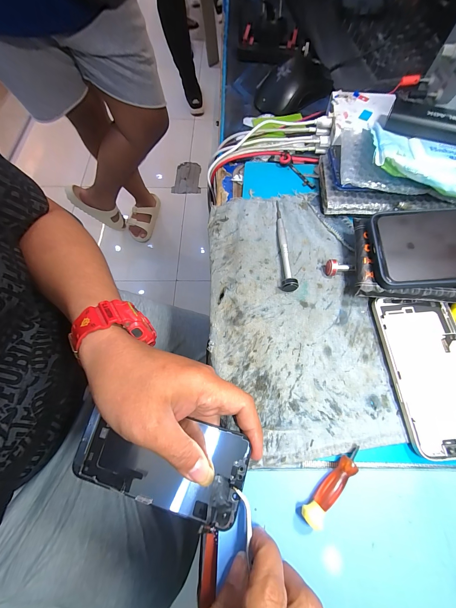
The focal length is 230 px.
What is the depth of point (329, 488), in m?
0.173
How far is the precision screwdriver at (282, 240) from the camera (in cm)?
26.2
